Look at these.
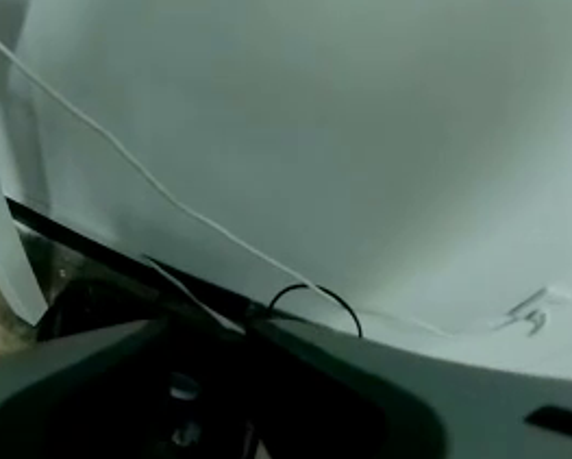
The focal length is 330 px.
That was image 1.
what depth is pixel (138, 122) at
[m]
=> around 0.382 m
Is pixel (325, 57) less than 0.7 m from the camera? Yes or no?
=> yes
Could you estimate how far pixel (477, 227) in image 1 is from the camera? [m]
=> around 0.444 m
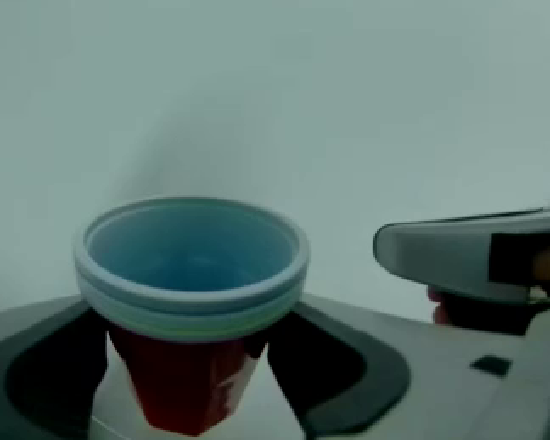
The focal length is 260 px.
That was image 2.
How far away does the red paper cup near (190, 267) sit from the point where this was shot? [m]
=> around 0.117 m
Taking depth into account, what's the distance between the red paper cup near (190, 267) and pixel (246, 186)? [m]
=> around 0.371 m
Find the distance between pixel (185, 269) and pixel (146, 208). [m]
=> around 0.035 m
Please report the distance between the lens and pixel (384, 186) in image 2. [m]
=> around 0.505 m
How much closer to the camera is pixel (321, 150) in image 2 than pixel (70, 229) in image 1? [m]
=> 0.159 m
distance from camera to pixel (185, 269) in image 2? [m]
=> around 0.116 m
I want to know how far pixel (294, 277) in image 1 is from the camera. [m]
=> around 0.587 m
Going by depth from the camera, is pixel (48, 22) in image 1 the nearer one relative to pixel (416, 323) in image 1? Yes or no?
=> yes
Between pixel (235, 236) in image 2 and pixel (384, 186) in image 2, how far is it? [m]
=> around 0.458 m
